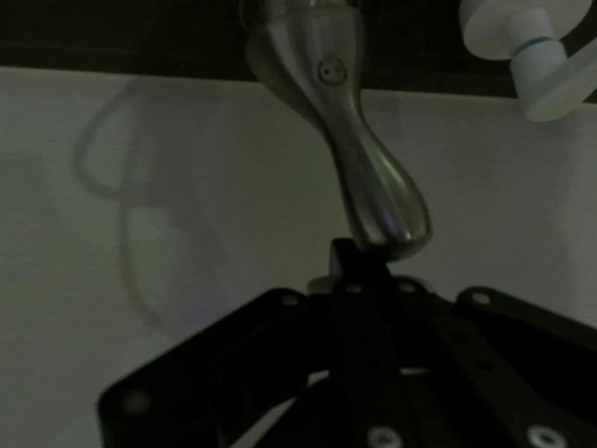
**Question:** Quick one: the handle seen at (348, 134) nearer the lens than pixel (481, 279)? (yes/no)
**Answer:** Yes.

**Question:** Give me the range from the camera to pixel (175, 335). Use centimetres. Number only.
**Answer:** 26.8

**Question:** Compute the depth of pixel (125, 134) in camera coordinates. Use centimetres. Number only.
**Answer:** 27.4

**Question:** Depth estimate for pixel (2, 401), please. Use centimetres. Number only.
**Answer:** 24.5

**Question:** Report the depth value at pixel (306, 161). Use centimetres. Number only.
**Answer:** 29.5

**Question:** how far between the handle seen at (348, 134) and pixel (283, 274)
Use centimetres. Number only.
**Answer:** 14.9

